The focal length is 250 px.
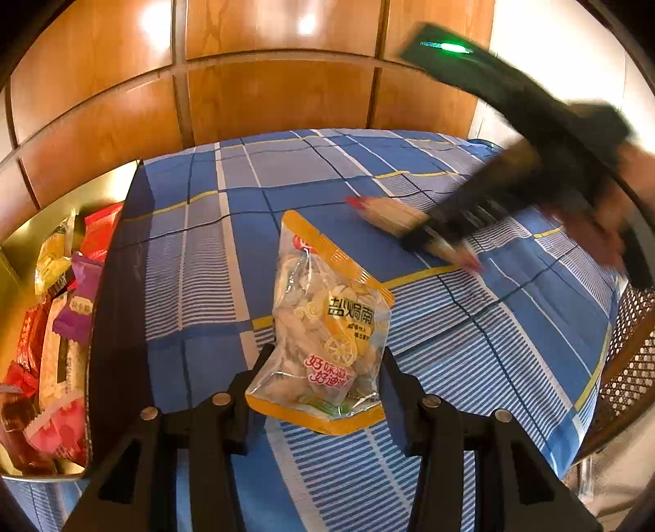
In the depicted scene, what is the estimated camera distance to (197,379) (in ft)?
0.362

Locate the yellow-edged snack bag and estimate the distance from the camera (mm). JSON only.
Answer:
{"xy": [323, 327], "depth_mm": 102}

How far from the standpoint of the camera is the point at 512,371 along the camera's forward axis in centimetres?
12.1

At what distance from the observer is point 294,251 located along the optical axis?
10.8 cm

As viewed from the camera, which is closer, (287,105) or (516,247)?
(516,247)

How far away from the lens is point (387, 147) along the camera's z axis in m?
0.364

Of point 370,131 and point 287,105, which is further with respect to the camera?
point 370,131

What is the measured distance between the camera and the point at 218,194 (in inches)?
8.98

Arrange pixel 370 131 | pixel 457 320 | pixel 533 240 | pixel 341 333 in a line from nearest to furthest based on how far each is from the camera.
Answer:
pixel 341 333 → pixel 457 320 → pixel 533 240 → pixel 370 131

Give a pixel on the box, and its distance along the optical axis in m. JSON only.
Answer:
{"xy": [118, 287], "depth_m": 0.096}

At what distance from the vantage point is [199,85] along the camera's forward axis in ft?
0.940

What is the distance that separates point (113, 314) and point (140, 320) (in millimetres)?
39

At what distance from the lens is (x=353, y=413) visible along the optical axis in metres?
0.095

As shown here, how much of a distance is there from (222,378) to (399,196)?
0.243 metres

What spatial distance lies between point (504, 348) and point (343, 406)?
0.388 ft

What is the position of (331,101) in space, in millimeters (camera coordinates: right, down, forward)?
(13, -371, 410)

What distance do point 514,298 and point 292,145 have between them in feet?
1.126

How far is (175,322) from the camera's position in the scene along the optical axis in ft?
0.429

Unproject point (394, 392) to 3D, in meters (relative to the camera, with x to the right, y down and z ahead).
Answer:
(0.025, 0.038, 0.082)
